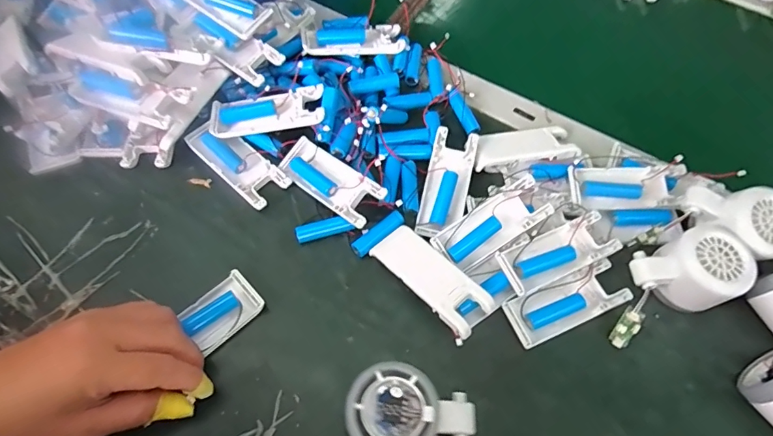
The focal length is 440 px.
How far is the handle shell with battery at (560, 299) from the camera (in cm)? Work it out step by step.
Opposite edges: (519, 342), (629, 289)
True span ≈ 10.0 cm
Span in pixels = √((629 − 519)² + (342 − 289)²) = 122 px
Distance from the camera = focal length × true span ÷ span in pixels = 440 × 10.0 ÷ 122 = 36.1 cm
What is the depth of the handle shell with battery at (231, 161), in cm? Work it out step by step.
Opposite edges: (189, 133), (267, 205)
True span ≈ 9.6 cm
Span in pixels = √((267 − 189)² + (205 − 133)²) = 106 px
Distance from the camera = focal length × true span ÷ span in pixels = 440 × 9.6 ÷ 106 = 39.8 cm
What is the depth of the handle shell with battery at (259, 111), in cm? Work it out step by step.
Opposite edges: (209, 124), (324, 108)
True span ≈ 10.8 cm
Span in pixels = √((324 − 209)² + (124 − 108)²) = 116 px
Distance from the camera = focal length × true span ÷ span in pixels = 440 × 10.8 ÷ 116 = 41.0 cm
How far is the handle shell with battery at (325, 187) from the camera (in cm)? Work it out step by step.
Opposite edges: (281, 162), (366, 223)
True span ≈ 9.2 cm
Span in pixels = √((366 − 281)² + (223 − 162)²) = 105 px
Distance from the camera = focal length × true span ÷ span in pixels = 440 × 9.2 ÷ 105 = 38.6 cm
